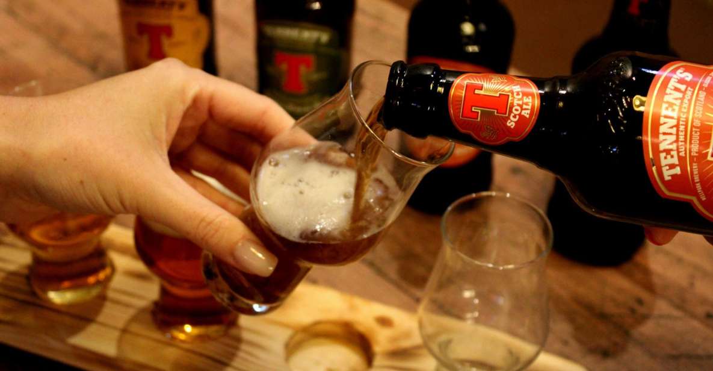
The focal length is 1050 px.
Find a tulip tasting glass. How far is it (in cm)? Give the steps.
Location: (325, 193)
Endpoints: (228, 306), (387, 64)
Span in pixels = sqrt((387 - 228)^2 + (306 - 64)^2) = 290 px
True span: about 11.8 cm
Depth = focal length * true span / span in pixels = 1050 * 11.8 / 290 = 42.7 cm
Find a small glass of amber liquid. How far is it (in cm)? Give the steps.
Location: (64, 247)
Endpoints: (23, 84), (77, 302)
Span in pixels = sqrt((77 - 23)^2 + (302 - 84)^2) = 225 px
True span: about 11.1 cm
Depth = focal length * true span / span in pixels = 1050 * 11.1 / 225 = 51.8 cm
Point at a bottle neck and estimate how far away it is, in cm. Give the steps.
Location: (480, 111)
Endpoints: (385, 93), (565, 127)
Span in pixels = sqrt((565 - 385)^2 + (127 - 93)^2) = 183 px
True span: about 6.9 cm
Depth = focal length * true span / span in pixels = 1050 * 6.9 / 183 = 39.6 cm
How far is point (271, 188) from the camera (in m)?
0.433
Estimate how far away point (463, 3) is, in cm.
54.5
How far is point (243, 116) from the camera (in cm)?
50.9
